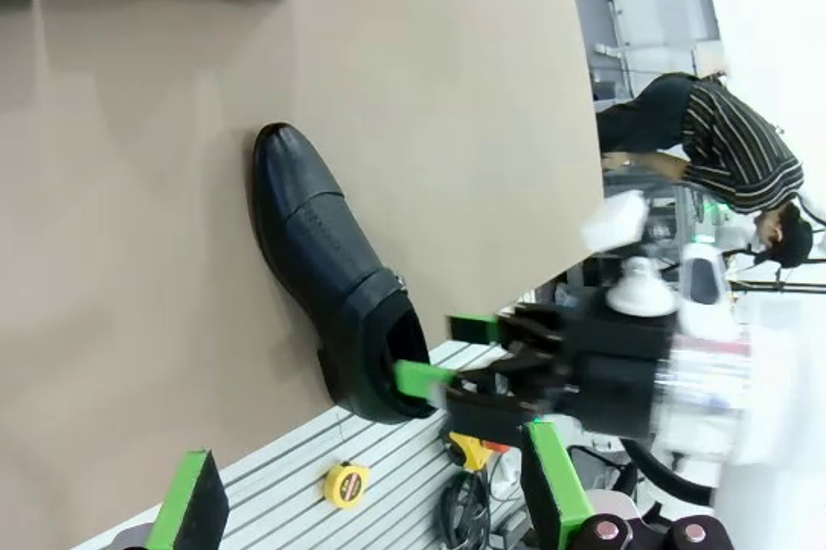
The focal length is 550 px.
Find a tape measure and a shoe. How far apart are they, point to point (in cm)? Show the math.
Tape measure: at (346, 483), depth ~ 69.9 cm
Shoe: at (319, 255), depth ~ 42.1 cm
Gap in the image plane ~ 27.8 cm
Depth gap = 69.9 - 42.1 = 27.8 cm
Distance = sqrt(gap in the image plane**2 + depth gap**2) = sqrt(27.8**2 + 27.8**2) = 39.3 cm
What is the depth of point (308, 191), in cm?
42.2
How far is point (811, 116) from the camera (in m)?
2.434
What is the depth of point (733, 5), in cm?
257.0
